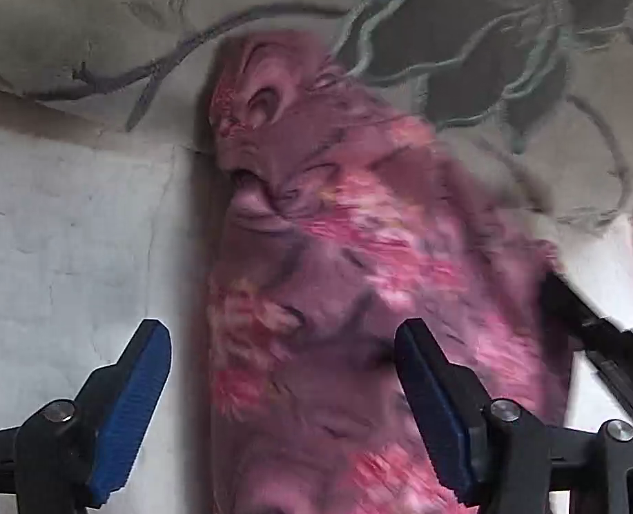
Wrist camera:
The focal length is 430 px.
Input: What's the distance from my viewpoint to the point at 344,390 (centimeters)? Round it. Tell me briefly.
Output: 12 cm or so.
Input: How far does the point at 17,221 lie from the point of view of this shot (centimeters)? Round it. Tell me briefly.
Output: About 12 cm.
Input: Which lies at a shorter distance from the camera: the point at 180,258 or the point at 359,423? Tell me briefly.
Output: The point at 359,423, I think.
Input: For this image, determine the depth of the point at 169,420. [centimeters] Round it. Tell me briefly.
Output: 13 cm or so.
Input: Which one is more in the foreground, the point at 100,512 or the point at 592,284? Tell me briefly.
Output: The point at 100,512, I think.
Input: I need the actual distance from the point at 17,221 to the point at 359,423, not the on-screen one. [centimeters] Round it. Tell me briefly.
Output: Estimated: 13 cm.
